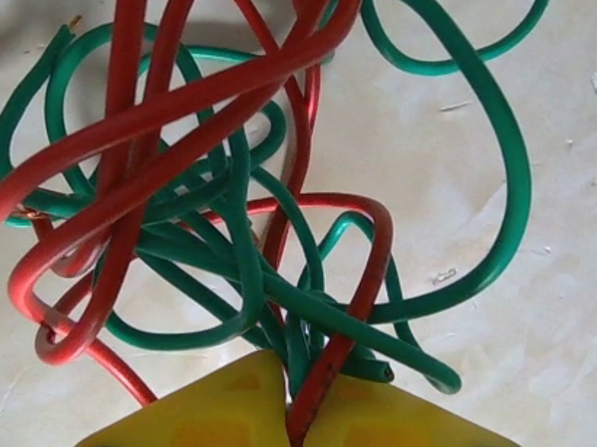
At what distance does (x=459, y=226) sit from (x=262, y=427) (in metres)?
0.092

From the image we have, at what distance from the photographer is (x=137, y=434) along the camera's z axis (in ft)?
0.229

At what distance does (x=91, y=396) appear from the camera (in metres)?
0.130

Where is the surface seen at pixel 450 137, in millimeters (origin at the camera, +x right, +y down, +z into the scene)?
(39, -22, 144)

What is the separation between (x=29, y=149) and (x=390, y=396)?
0.296 ft

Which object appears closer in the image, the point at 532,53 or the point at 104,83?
the point at 104,83

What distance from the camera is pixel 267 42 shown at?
0.128 m

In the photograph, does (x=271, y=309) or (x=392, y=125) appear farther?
(x=392, y=125)

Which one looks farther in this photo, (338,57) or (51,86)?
(338,57)

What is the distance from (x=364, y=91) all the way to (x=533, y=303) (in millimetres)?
73

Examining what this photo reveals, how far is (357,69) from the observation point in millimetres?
137

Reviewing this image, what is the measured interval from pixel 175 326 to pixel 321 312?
0.064 meters

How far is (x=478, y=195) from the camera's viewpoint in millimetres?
148

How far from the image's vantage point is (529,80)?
14.8 cm

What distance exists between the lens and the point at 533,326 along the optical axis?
156 millimetres

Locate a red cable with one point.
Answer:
(379, 249)

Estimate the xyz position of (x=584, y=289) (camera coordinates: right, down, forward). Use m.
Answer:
(0.078, 0.018, 0.159)

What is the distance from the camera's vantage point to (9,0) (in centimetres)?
11.7
